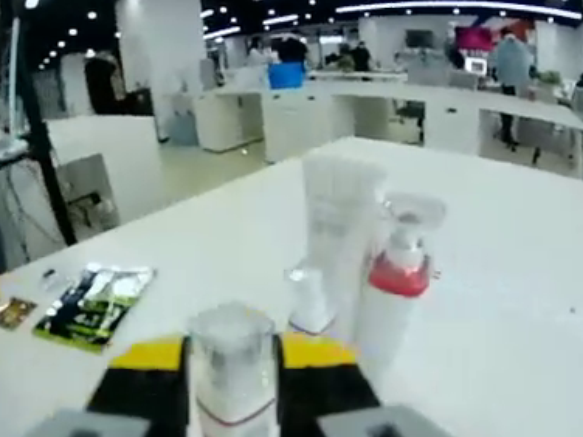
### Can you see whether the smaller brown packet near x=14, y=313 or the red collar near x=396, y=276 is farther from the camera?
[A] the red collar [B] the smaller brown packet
[B] the smaller brown packet

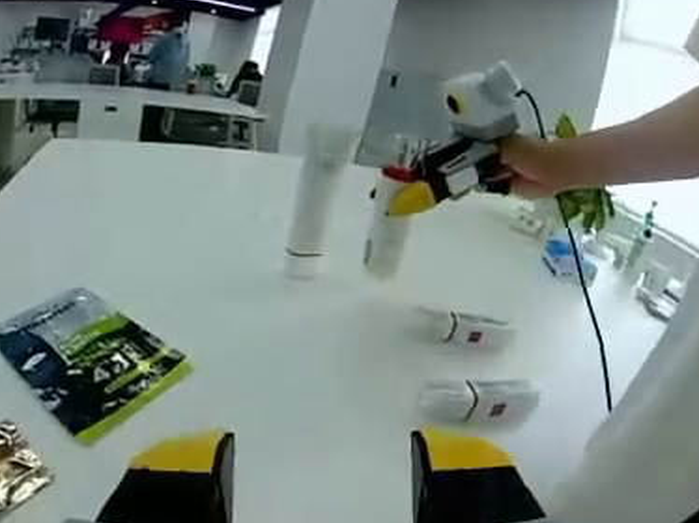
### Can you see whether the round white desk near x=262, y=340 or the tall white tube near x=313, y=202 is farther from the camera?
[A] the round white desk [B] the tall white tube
[B] the tall white tube

